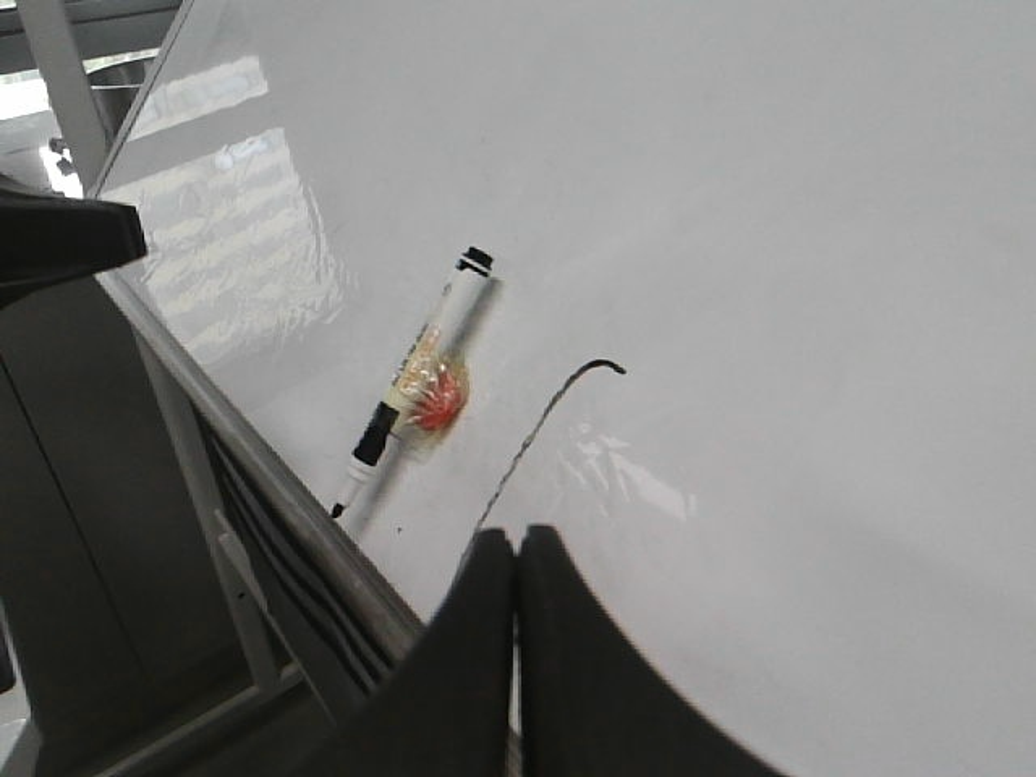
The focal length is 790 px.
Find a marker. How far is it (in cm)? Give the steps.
Location: (437, 340)
Endpoints: (341, 514), (484, 255)
Span in pixels = √((484 − 341)² + (514 − 255)²) = 296 px
Actual span ≈ 13.6 cm
Distance = focal length × actual span ÷ span in pixels = 790 × 13.6 ÷ 296 = 36.3 cm
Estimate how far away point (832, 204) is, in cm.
26.0
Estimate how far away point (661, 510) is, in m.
0.28
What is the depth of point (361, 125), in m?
0.48
